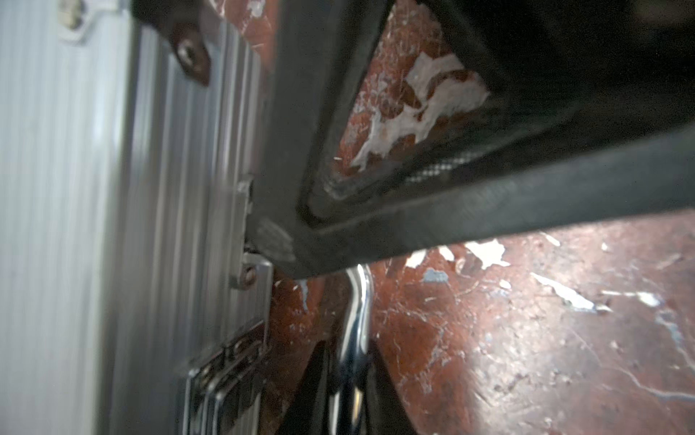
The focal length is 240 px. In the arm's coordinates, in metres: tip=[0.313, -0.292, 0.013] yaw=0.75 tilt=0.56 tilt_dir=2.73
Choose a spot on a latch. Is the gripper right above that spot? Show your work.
Latch: pixel (225, 361)
Spot straight below the gripper: (346, 354)
Error right in the picture: about -0.031 m
Error up in the picture: about 0.007 m, ignoring height (the point only appears below the landing spot because of the viewpoint)
Picture right, in the arm's axes = (cos(yaw), sin(yaw)) = (cos(0.75), sin(0.75)) = (0.732, 0.682)
Picture up, in the arm's axes = (-sin(yaw), cos(yaw)) = (-0.682, 0.732)
Move = error right * picture right + error up * picture up = -0.031 * (0.732, 0.682) + 0.007 * (-0.682, 0.732) = (-0.027, -0.016) m
Target = tip + move = (0.313, -0.292) + (-0.027, -0.016) = (0.286, -0.308) m
Length of the move = sqrt((-0.027)^2 + (-0.016)^2) = 0.031 m
Lined up (within 0.02 m)? 0.031 >= 0.02, so no
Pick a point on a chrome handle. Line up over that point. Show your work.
Chrome handle: pixel (355, 320)
Spot straight below the gripper: (346, 354)
Error right in the picture: about 0.006 m
Error up in the picture: about 0.016 m
Picture right, in the arm's axes = (cos(yaw), sin(yaw)) = (cos(0.75), sin(0.75)) = (0.732, 0.682)
Picture up, in the arm's axes = (-sin(yaw), cos(yaw)) = (-0.682, 0.732)
Move = error right * picture right + error up * picture up = 0.006 * (0.732, 0.682) + 0.016 * (-0.682, 0.732) = (-0.007, 0.016) m
Target = tip + move = (0.313, -0.292) + (-0.007, 0.016) = (0.306, -0.276) m
Length of the move = sqrt((-0.007)^2 + 0.016^2) = 0.017 m
Lined up to begin with (within 0.02 m)? 0.017 < 0.02, so yes
